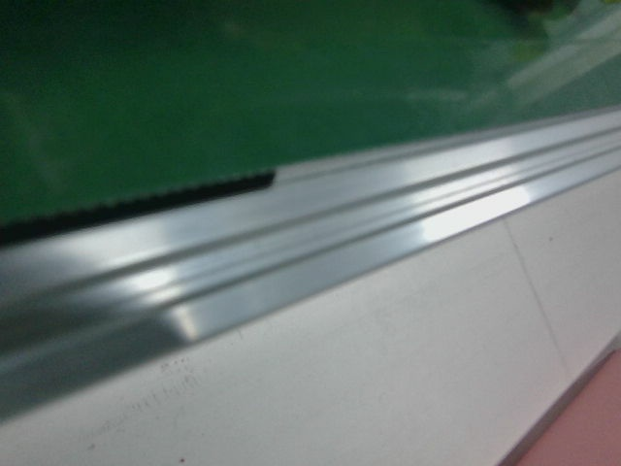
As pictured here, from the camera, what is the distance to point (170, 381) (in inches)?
9.77

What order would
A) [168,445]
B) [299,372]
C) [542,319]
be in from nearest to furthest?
[168,445]
[299,372]
[542,319]

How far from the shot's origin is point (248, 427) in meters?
0.265

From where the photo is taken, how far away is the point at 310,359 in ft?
0.983

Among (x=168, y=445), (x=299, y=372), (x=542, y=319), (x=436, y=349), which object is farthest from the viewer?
(x=542, y=319)

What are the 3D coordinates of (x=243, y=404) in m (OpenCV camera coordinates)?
(-0.041, 0.103, 0.268)

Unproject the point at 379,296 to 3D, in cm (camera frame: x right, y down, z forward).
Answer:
(5.2, 4.9, 34.5)

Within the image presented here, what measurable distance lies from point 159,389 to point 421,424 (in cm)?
19.4

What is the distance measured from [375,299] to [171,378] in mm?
161

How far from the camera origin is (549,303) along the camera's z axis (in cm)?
45.6

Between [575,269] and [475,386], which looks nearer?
[475,386]

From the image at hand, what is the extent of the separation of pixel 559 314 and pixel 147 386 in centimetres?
40.7

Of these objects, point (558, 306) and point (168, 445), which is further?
point (558, 306)

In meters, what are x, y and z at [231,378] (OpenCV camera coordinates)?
(-0.048, 0.087, 0.268)

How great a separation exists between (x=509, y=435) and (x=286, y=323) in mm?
226

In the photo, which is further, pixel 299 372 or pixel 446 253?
pixel 446 253

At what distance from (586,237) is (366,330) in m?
0.354

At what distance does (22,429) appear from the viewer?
0.209 meters

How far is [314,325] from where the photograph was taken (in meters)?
0.308

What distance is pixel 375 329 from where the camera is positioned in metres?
0.335

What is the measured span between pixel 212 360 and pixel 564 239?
0.422 meters

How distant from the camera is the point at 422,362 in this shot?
34.9cm

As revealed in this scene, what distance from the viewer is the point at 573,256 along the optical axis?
1.650 feet
